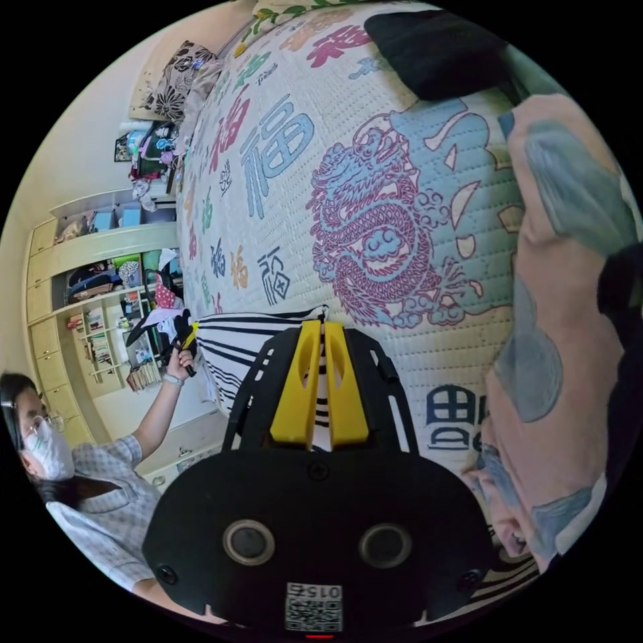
Prompt: distance from the surface at [467, 383] to the surface at [431, 329] (inches)?
Response: In the real scene, the surface at [467, 383] and the surface at [431, 329] are separated by 1.7in, point to point.

Prompt: At what distance from the camera does the surface at [467, 383] appear (inches)?
Response: The estimated depth of the surface at [467, 383] from the camera is 3.7in.

Prompt: Depth reading at the surface at [433, 428] (inches)?
Response: The distance between the lens and the surface at [433, 428] is 4.5in.

